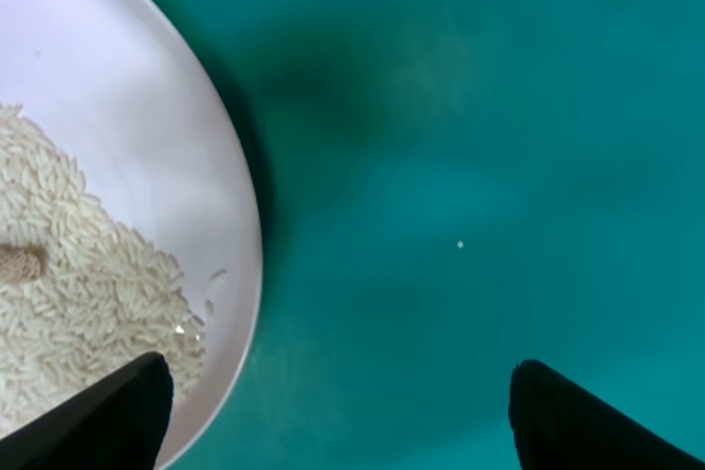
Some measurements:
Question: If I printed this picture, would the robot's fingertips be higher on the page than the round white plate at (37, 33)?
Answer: no

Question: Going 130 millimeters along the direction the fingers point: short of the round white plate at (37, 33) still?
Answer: no

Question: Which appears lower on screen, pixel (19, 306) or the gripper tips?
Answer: the gripper tips

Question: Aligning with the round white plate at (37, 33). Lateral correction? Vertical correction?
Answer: 86 millimeters to the left / 62 millimeters up

